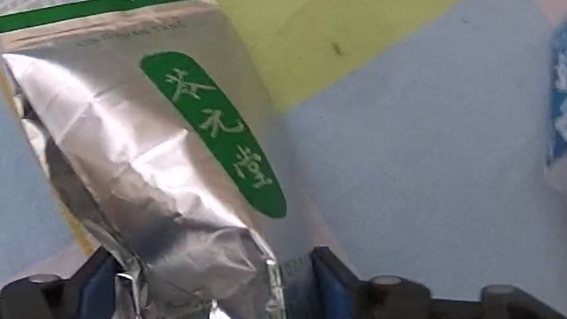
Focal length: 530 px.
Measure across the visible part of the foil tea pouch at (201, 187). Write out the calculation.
True span ~ 5.8 cm
Edges: (86, 226), (290, 158)
Apparent span = sqrt((290 - 86)**2 + (226 - 158)**2) = 215 px
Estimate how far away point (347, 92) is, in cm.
19.3
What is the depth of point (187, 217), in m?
0.121
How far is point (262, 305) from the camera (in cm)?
11.2
